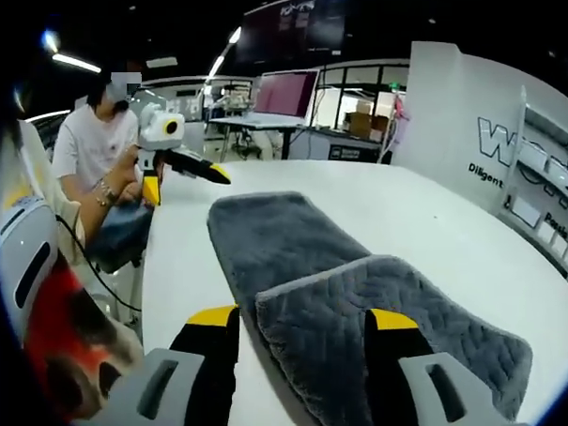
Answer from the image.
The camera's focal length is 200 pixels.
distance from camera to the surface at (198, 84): 187.5 inches
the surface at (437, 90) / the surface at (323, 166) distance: 97.0 inches
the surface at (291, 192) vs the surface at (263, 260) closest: The surface at (263, 260)
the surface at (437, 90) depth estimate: 62.7 inches
